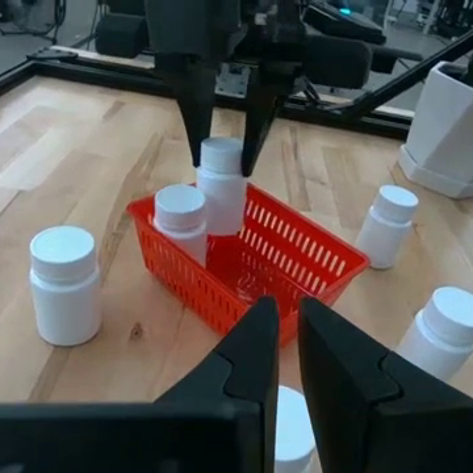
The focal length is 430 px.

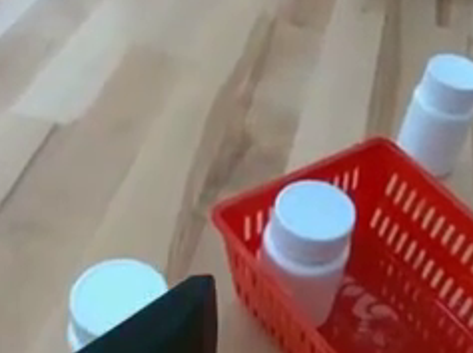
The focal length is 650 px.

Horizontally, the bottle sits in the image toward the right.
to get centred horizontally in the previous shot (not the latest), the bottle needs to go right.
